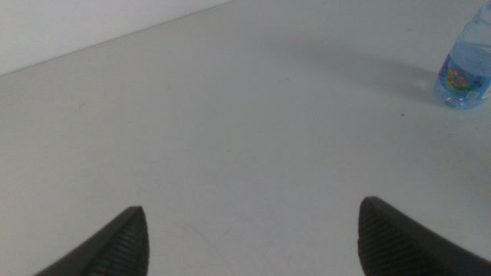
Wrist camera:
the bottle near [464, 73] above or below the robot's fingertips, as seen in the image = above
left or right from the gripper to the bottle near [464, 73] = right
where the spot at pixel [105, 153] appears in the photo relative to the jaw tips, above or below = above
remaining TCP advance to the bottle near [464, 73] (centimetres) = 28.4
